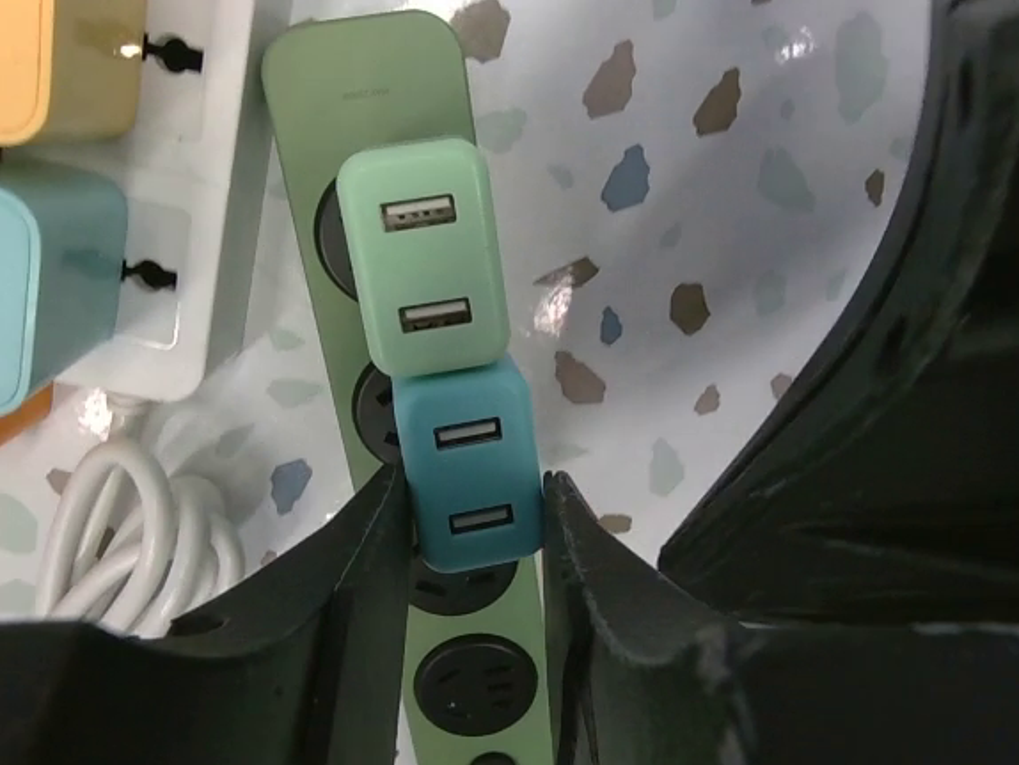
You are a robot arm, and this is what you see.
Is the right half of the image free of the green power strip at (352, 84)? yes
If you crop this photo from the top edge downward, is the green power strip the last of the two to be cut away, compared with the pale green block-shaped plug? no
